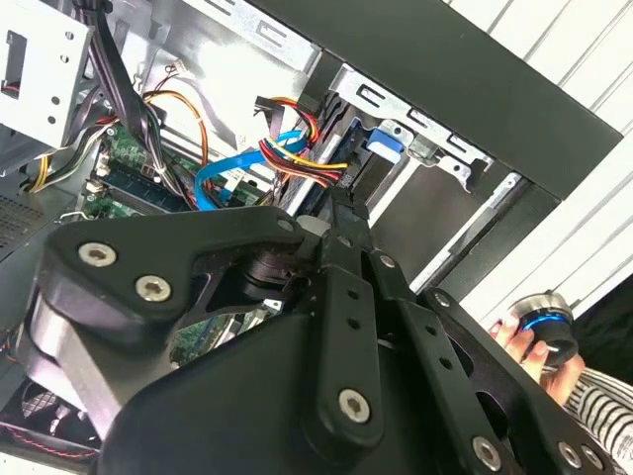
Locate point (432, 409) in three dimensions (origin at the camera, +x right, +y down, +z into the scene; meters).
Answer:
(0.022, 0.033, 0.074)

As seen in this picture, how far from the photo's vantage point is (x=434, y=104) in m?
0.16

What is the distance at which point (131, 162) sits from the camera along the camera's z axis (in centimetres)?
34.6

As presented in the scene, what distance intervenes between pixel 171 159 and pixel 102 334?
0.794 feet

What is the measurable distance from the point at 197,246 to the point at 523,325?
1.432 feet

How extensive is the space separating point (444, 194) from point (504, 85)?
0.11 metres

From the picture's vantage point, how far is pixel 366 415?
0.204 feet

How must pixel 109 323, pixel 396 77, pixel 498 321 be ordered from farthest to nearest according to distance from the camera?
1. pixel 498 321
2. pixel 396 77
3. pixel 109 323

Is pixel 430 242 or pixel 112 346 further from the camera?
pixel 430 242

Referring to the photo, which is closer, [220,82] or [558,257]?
[220,82]

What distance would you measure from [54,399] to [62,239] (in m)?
0.38

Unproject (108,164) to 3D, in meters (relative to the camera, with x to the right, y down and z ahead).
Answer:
(-0.179, -0.062, 0.339)

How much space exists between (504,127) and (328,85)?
77 mm

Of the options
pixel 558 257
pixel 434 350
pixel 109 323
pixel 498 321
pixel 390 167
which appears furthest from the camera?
pixel 498 321

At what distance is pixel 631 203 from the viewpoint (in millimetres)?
377

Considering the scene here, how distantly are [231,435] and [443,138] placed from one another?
0.15m

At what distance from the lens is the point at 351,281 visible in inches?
3.76

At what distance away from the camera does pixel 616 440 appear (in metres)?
0.62

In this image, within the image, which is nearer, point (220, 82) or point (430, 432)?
point (430, 432)

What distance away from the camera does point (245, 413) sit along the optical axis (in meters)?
0.06

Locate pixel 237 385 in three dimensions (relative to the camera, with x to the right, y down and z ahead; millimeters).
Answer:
(-13, 25, 65)

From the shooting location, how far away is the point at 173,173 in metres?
0.29

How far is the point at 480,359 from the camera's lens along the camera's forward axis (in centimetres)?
10.4
